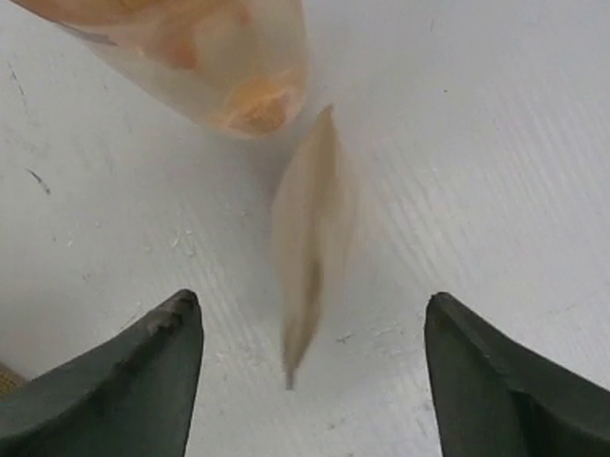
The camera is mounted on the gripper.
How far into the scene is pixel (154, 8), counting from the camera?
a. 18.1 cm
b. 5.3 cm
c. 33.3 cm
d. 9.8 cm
d.
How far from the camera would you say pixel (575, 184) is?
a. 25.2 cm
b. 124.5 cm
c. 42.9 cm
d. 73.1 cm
a.
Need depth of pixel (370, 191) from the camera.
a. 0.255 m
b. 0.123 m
a.
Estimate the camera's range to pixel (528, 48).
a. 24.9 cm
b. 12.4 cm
a.
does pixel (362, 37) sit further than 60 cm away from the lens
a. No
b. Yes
a.
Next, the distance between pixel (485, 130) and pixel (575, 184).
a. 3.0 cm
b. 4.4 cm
b.
